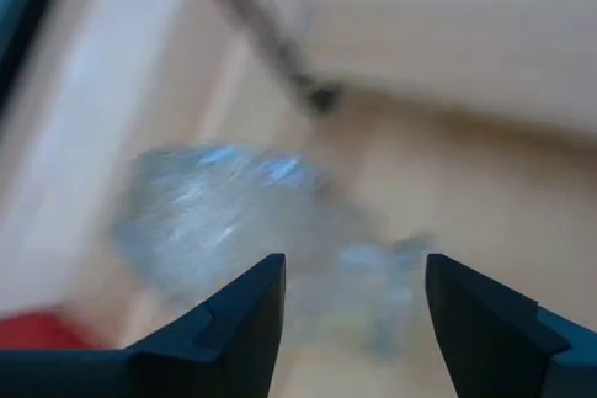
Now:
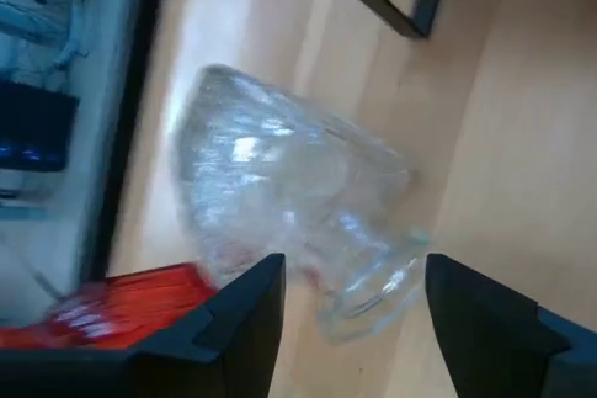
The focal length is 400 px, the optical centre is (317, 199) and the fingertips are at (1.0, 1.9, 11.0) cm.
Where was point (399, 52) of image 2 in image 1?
[300, 127]
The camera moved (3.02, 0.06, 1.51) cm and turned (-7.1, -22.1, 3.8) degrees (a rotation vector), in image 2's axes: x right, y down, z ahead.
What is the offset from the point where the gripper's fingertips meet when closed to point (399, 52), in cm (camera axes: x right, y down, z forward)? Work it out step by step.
Match in image 1: (300, 127)
Lens distortion: small
Corrected for the turn = (300, 127) rotated by (7.1, 22.1, -3.8) degrees = (455, 64)
Parallax in x = 455 − 399 = 56 px
Pixels from centre = 455 − 317 = 138 px
Depth = (focal length × move right − pixels from centre × move ahead) ÷ parallax = (400 × 3.02 − 138 × 1.51) ÷ 56 = (1208 − 208.38) ÷ 56 = 999.62 ÷ 56 = 17.9 cm
Right of the camera = (x − centre x) × depth ÷ focal length = (399 − 317) × 17.9 ÷ 400 = 3.7 cm
Down from the camera = (y − centre y) × depth ÷ focal length = (52 − 199) × 17.9 ÷ 400 = -6.6 cm
Offset = (right, down, depth) − fingertips = (3.7, -6.6, 17.9) − (1.0, 1.9, 11.0) = (2.7, -8.5, 6.9) cm
Between the fingers? no
